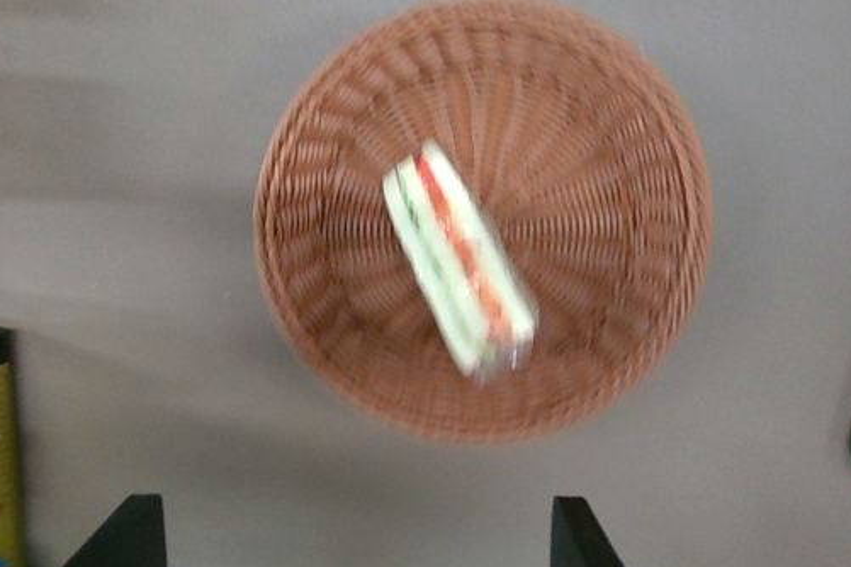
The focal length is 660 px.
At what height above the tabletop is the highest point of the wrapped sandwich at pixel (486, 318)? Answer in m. 0.132 m.
